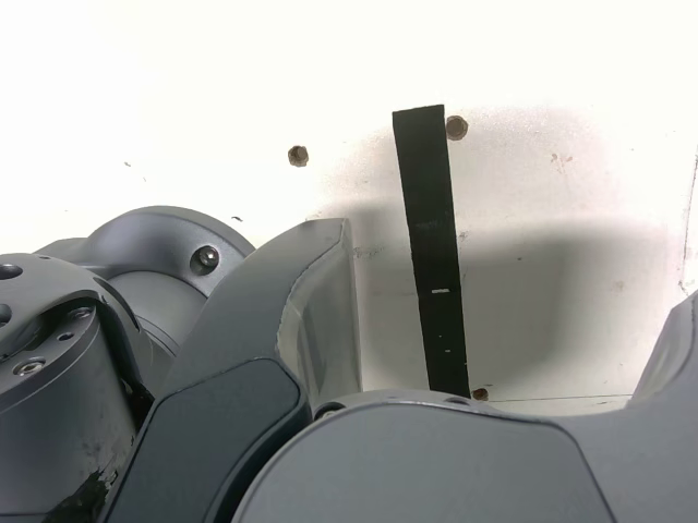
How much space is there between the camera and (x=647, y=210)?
0.170 meters

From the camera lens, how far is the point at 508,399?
219 mm

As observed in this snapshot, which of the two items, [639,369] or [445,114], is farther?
[639,369]

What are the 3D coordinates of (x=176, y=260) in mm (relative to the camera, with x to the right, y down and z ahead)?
(-74, 0, 184)

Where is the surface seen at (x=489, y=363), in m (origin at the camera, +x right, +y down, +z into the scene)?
(0.071, 0.050, 0.211)

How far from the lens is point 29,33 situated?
0.169m

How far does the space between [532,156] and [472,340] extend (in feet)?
0.294

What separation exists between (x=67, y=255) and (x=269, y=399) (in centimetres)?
17.4

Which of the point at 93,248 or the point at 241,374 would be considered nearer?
the point at 241,374

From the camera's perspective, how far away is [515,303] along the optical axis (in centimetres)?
19.5

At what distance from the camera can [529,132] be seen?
0.163 metres

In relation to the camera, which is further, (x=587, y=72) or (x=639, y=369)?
(x=639, y=369)

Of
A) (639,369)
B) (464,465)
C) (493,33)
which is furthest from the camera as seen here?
(639,369)

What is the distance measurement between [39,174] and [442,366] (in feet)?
0.697

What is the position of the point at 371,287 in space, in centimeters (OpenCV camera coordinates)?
(1.2, 1.2, 20.0)

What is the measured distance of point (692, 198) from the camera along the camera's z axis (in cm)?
16.6

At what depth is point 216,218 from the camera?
0.634ft

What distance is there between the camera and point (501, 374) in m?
0.213

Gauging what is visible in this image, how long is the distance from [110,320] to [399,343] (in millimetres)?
132

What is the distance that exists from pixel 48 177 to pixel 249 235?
0.097 metres

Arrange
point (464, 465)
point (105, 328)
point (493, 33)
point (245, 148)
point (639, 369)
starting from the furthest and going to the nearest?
point (639, 369) → point (245, 148) → point (493, 33) → point (105, 328) → point (464, 465)

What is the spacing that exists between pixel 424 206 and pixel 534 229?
0.156 feet

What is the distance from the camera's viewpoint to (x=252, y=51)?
6.38 inches
